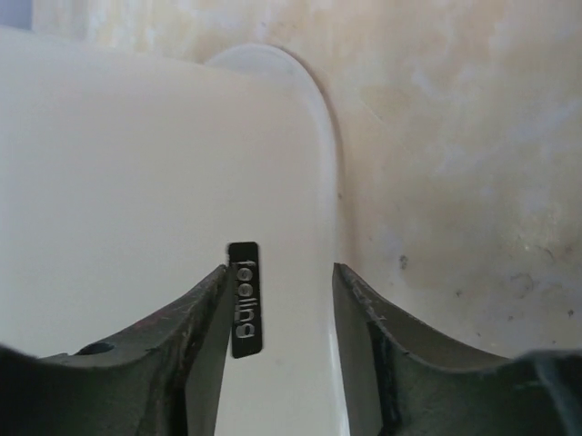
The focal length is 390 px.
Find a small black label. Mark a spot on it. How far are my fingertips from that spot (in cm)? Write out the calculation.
Where the fingertips would meet: pixel (282, 275), depth ≈ 14.9 cm
Small black label: pixel (243, 250), depth ≈ 15.7 cm
Ahead = object depth - fingertip depth = 15.7 - 14.9 = 0.8 cm
Right of the fingertips ≈ -1.6 cm
Down from the fingertips ≈ -0.9 cm
Straight-line distance = sqrt(ahead^2 + right^2 + down^2) = sqrt(0.8^2 + (-1.6)^2 + (-0.9)^2) = 2.0 cm
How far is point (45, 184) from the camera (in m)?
0.118
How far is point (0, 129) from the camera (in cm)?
11.4
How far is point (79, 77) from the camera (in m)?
0.131
